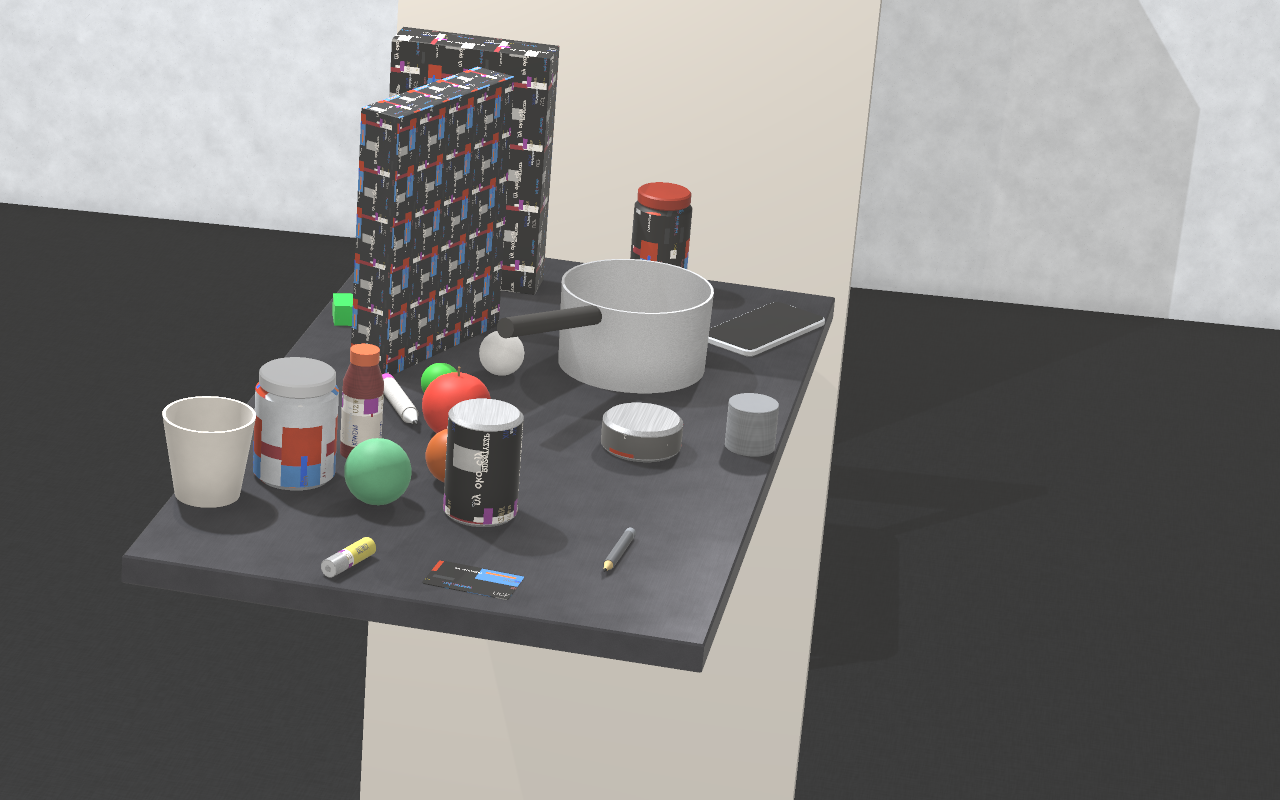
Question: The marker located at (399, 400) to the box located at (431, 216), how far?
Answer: 22 cm.

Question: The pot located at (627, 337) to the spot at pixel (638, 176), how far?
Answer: 46 cm.

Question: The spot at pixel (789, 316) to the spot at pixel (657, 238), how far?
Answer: 18 cm.

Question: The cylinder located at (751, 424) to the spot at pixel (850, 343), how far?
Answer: 292 cm.

